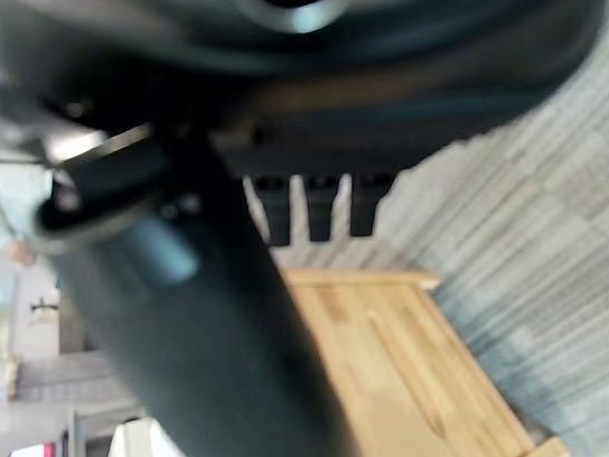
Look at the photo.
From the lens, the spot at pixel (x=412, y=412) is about 466 mm away.
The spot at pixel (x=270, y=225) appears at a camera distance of 147 mm.
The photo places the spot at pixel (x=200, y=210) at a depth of 70 mm.
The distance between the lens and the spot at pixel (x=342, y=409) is 104 mm.
